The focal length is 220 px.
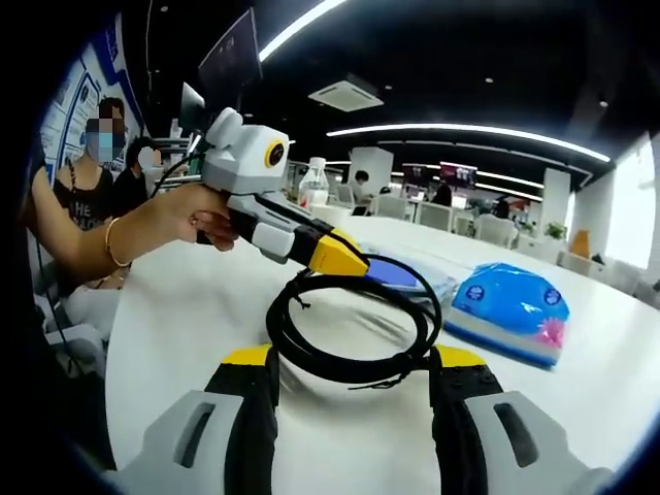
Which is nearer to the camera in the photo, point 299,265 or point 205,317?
point 205,317

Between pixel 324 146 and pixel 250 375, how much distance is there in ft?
17.53

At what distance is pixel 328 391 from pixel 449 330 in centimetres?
13.6

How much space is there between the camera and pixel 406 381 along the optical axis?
131mm

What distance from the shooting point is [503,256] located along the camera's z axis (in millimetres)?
639

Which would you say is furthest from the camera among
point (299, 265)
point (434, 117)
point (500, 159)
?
point (500, 159)

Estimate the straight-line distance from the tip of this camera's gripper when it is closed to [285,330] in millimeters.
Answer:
52

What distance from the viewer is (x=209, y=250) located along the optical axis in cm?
34.5

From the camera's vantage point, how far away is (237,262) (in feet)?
1.01

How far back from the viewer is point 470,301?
0.18 meters

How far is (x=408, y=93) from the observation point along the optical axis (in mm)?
2716

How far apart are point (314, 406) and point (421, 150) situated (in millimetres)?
5103

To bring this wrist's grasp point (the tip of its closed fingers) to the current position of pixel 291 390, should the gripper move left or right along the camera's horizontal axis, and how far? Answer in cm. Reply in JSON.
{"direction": "left", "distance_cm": 4.7}

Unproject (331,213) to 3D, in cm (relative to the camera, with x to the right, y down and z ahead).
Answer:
(-2.9, -6.5, 37.7)

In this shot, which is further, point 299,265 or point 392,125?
point 392,125

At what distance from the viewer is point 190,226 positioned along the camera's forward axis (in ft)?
0.56

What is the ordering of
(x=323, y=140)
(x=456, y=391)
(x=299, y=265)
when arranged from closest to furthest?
(x=456, y=391) < (x=299, y=265) < (x=323, y=140)

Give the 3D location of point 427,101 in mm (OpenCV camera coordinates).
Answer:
(1302, -2463, 2814)

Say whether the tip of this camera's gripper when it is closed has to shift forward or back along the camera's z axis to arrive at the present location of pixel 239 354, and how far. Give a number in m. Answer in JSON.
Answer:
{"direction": "back", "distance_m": 0.040}

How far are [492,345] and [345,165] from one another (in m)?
5.03

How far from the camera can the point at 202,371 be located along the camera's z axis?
0.350ft

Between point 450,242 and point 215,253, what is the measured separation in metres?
0.72

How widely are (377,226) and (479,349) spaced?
0.71 m

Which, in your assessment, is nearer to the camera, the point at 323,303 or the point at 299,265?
the point at 323,303

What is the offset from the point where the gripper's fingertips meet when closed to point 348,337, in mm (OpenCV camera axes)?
(-11, 18, 47)

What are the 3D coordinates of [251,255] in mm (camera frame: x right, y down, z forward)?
(-167, 7, 351)

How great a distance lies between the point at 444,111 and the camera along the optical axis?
296.1cm
